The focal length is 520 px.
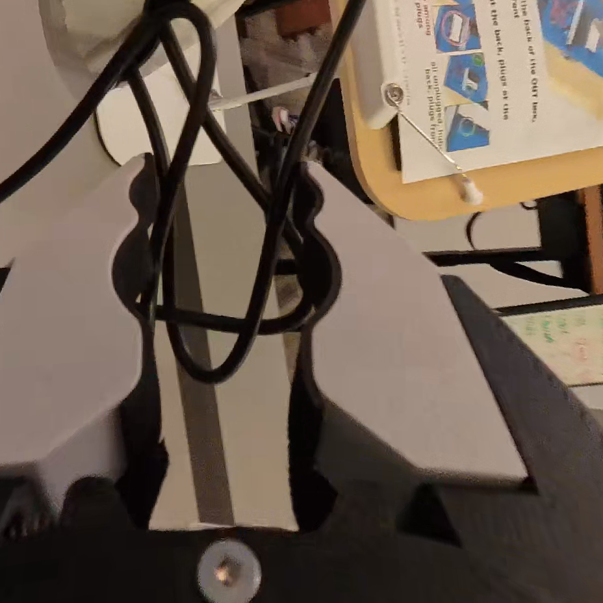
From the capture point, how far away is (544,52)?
0.33m

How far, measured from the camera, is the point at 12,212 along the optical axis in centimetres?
24.9

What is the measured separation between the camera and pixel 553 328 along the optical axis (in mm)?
1357

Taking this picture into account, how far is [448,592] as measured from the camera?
57 millimetres

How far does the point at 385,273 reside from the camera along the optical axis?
97 mm

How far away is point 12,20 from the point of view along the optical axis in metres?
0.24

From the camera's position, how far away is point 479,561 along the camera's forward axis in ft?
0.20

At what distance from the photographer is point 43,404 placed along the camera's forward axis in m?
0.07

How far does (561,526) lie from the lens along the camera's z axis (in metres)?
0.07
